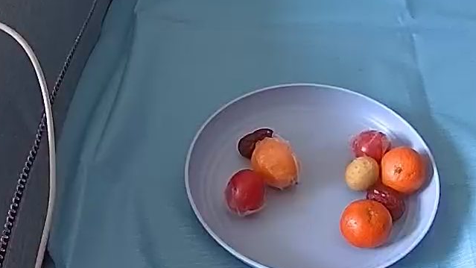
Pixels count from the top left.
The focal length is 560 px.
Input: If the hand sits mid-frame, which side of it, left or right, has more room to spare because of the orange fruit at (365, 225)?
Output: left
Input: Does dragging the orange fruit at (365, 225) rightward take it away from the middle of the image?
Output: yes
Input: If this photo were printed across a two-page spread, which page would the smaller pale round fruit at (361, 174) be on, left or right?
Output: right
